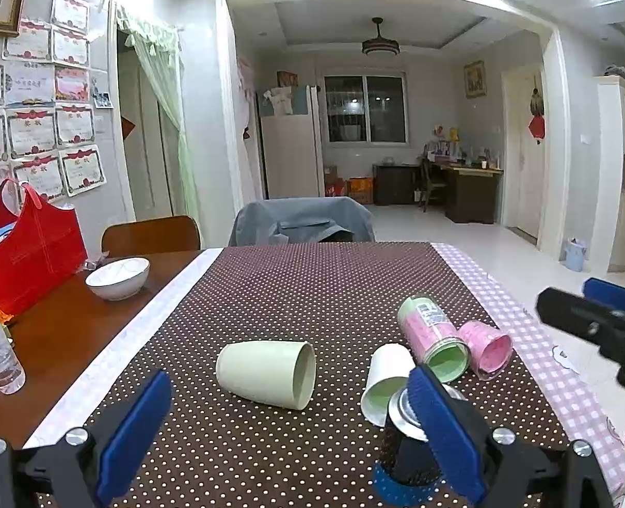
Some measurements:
I'd like the distance from the camera to the spot at pixel x=374, y=25.
Answer:
Looks like 3.36 m.
Would you say the spot at pixel x=448, y=233 or the spot at pixel x=331, y=142 is farther from the camera?
Answer:
The spot at pixel x=331, y=142, I'd say.
What is the depth value of the spot at pixel x=225, y=199?
Answer:
2.50 m, roughly.
